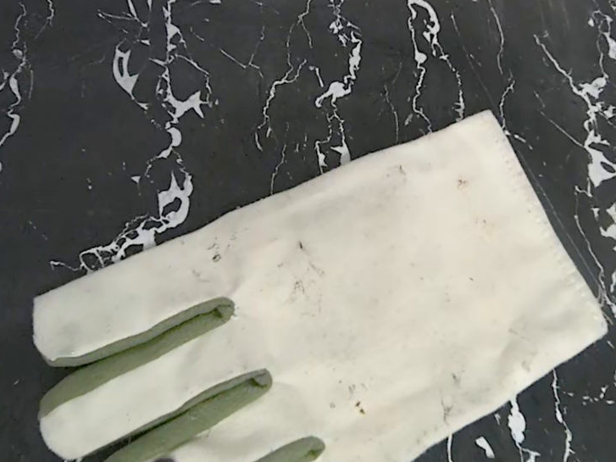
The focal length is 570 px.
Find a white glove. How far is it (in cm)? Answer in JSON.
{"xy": [302, 340], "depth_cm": 26.5}
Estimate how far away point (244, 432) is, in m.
0.246
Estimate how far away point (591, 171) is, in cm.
33.3
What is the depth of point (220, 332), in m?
0.260
